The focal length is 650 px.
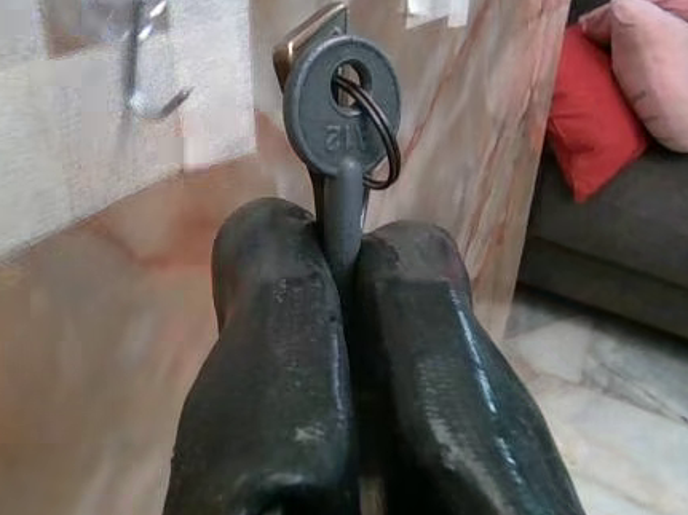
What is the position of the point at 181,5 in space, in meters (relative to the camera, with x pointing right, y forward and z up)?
(-0.037, 0.140, 0.057)

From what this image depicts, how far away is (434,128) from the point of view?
1.137ft

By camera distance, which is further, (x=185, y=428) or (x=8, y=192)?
(x=8, y=192)

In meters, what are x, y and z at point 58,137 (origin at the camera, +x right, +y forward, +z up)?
(-0.056, 0.120, 0.023)

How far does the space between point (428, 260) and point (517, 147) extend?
55.6cm

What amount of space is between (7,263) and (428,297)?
0.278 ft

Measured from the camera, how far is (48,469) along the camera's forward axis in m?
0.144

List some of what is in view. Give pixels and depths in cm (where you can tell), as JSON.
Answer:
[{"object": "keys", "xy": [337, 118], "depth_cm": 8.3}, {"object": "clear hook", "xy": [130, 40]}]

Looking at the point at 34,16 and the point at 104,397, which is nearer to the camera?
the point at 34,16

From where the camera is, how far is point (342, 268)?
0.089m

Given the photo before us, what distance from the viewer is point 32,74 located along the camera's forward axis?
11.1 cm

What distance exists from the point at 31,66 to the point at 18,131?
0.012 m

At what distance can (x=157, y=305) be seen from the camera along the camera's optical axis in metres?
0.164

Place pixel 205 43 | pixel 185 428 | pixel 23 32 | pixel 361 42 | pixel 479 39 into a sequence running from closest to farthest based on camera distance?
pixel 185 428, pixel 361 42, pixel 23 32, pixel 205 43, pixel 479 39

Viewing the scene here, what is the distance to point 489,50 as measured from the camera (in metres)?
0.411

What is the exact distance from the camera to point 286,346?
0.064m

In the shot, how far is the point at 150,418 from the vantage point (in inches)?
6.92

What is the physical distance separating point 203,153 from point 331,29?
83 mm
